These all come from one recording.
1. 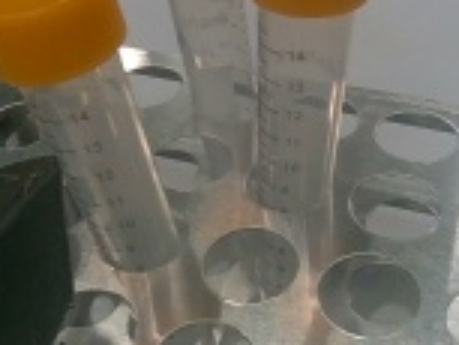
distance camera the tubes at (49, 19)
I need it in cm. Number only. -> 9.0
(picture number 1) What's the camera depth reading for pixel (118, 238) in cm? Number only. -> 12.4
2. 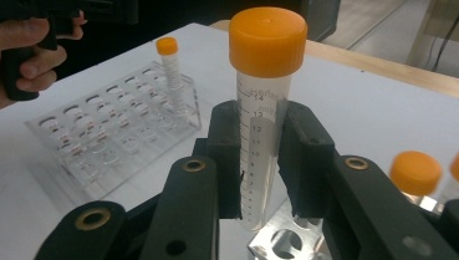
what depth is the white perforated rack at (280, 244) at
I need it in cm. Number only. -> 16.0
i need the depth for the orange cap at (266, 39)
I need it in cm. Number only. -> 6.2
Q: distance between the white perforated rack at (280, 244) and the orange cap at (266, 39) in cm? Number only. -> 13.4
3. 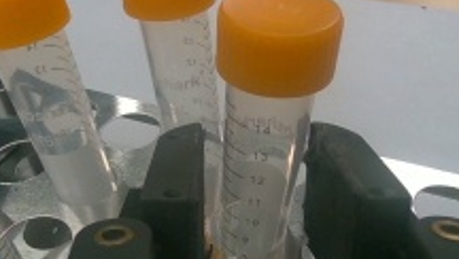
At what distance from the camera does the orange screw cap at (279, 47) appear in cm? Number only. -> 6.3
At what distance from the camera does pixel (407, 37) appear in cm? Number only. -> 33.7
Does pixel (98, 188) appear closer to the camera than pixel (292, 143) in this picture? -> No.
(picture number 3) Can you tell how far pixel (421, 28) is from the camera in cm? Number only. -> 34.6
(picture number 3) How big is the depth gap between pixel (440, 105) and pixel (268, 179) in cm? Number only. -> 19.2
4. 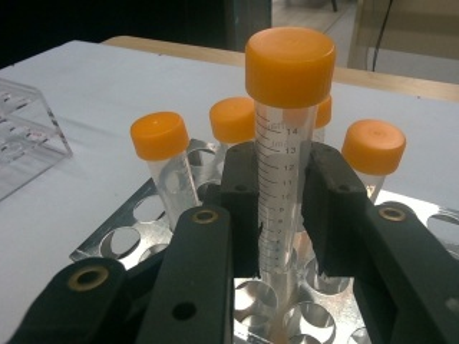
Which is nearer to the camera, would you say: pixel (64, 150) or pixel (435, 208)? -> pixel (435, 208)
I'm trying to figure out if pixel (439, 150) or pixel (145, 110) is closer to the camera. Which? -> pixel (439, 150)
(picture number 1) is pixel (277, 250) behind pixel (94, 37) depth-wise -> Yes.
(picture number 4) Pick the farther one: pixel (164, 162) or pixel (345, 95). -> pixel (345, 95)
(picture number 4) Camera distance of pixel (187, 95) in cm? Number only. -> 41.8
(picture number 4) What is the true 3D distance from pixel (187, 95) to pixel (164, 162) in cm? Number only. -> 31.0
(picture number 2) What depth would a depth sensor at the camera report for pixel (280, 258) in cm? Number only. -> 15.4
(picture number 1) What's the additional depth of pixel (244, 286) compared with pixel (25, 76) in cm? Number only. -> 3.0
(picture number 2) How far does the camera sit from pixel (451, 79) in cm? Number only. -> 43.7
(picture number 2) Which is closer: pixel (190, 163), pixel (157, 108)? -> pixel (190, 163)
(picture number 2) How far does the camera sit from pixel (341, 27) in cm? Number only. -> 232.1
